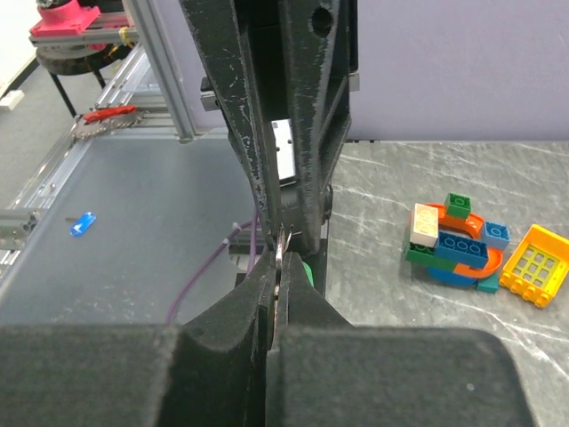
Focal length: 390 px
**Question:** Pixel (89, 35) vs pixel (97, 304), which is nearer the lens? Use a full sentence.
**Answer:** Between pixel (97, 304) and pixel (89, 35), the nearer to the camera turns out to be pixel (97, 304).

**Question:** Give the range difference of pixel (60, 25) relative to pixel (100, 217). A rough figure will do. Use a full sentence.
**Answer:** Depth-wise, pixel (60, 25) exceeds pixel (100, 217) by 45 cm.

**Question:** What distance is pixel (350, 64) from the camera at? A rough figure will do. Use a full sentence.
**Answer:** From the lens, pixel (350, 64) is about 17 cm away.

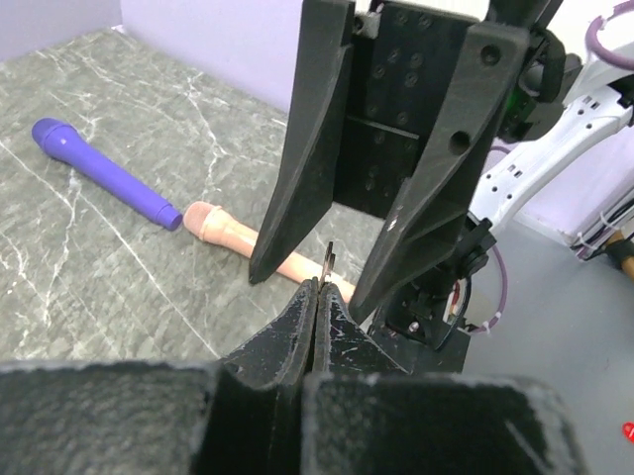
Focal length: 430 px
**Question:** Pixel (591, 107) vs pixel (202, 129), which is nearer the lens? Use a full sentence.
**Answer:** Between pixel (202, 129) and pixel (591, 107), the nearer to the camera turns out to be pixel (591, 107).

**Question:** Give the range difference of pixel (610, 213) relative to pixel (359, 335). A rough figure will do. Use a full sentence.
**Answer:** Depth-wise, pixel (610, 213) exceeds pixel (359, 335) by 60 cm.

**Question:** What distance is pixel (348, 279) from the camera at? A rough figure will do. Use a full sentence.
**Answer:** From the lens, pixel (348, 279) is about 58 cm away.

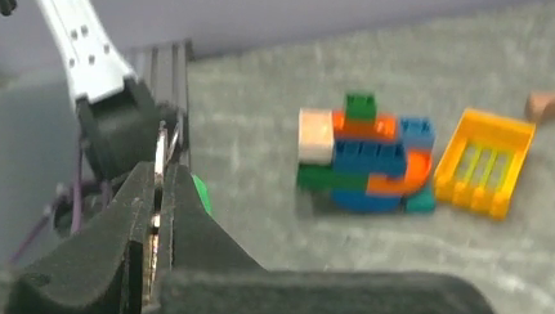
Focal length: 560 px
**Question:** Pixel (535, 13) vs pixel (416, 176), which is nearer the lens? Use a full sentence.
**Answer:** Between pixel (416, 176) and pixel (535, 13), the nearer to the camera turns out to be pixel (416, 176).

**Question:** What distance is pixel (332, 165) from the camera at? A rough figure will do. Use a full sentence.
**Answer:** From the lens, pixel (332, 165) is about 53 cm away.

